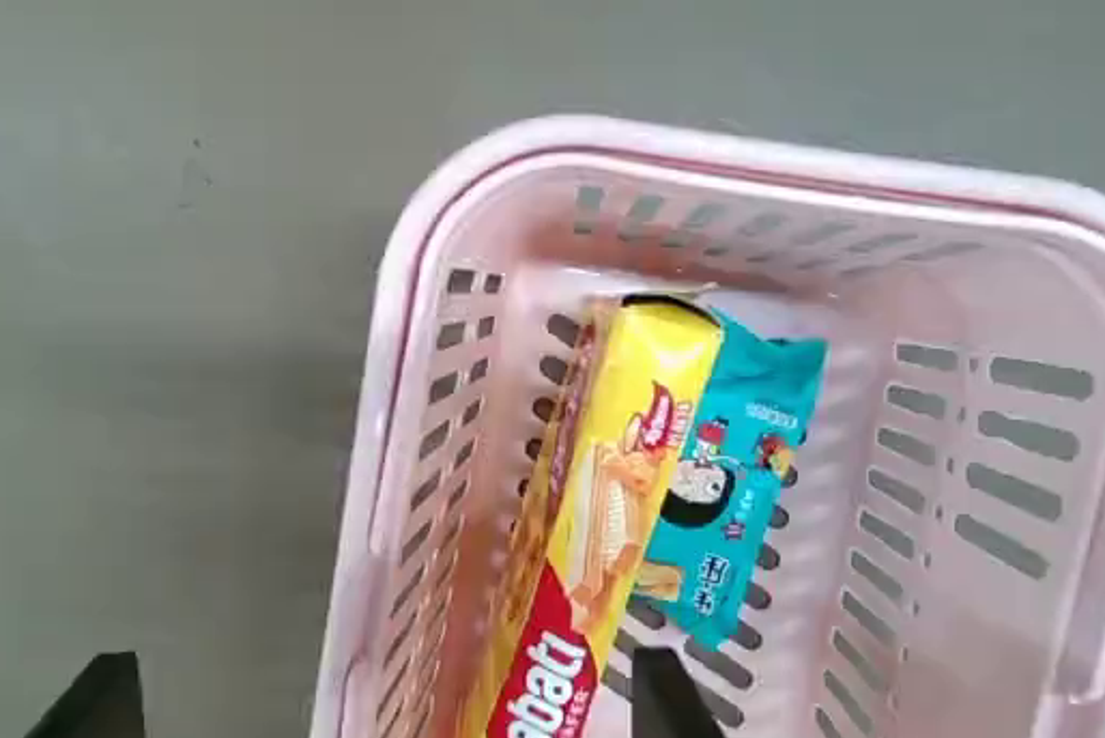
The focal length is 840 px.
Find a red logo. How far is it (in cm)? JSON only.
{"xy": [534, 730], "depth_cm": 27.6}
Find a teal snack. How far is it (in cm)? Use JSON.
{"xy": [744, 440], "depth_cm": 31.6}
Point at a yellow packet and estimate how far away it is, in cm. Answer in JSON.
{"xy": [643, 353], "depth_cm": 26.0}
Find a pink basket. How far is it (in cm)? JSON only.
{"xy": [925, 640], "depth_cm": 26.8}
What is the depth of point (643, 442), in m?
0.26
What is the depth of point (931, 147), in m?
0.33
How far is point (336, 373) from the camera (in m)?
0.38
